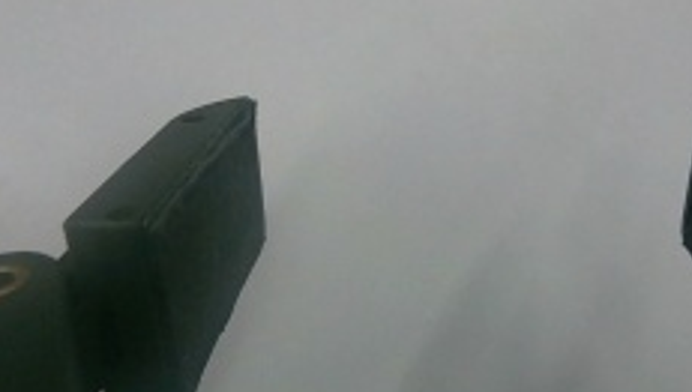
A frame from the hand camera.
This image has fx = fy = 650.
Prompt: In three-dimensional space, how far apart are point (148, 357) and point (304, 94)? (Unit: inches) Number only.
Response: 4.5

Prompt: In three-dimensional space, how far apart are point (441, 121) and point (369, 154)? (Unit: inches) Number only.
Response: 0.8

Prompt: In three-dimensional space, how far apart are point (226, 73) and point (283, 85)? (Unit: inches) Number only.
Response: 0.7

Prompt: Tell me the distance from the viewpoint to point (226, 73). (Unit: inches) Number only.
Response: 7.6

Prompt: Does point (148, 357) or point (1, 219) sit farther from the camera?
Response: point (1, 219)

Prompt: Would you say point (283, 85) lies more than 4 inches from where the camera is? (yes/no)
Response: Yes.

